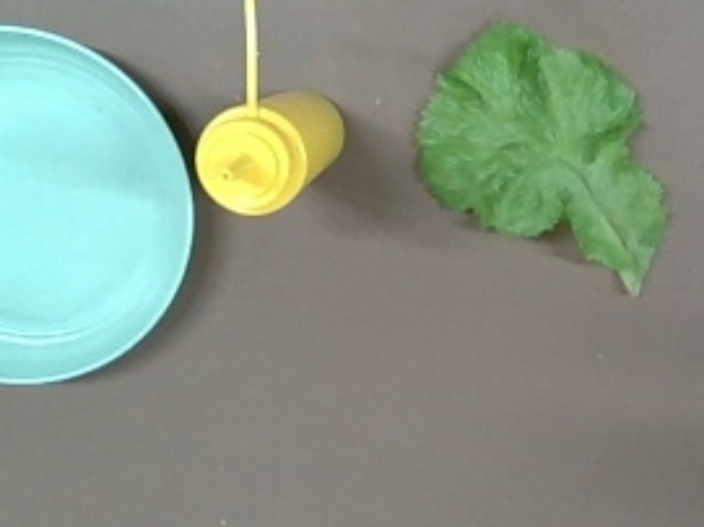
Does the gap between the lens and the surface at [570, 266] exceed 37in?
no
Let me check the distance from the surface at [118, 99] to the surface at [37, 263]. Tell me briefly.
The estimated distance from the surface at [37, 263] to the surface at [118, 99] is 4.2in.
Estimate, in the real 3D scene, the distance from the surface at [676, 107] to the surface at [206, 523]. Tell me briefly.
A straight line from the surface at [676, 107] to the surface at [206, 523] would be 14.6in long.
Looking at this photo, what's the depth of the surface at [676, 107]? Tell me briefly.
In this image, the depth of the surface at [676, 107] is roughly 21.4in.
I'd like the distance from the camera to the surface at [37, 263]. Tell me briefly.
The surface at [37, 263] appears at a camera distance of 23.8in.
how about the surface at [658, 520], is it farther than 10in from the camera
yes
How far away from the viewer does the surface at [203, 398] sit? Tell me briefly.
From the viewpoint of this photo, the surface at [203, 398] is 24.2in away.
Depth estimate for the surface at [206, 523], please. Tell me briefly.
In camera coordinates, the surface at [206, 523] has a depth of 24.9in.
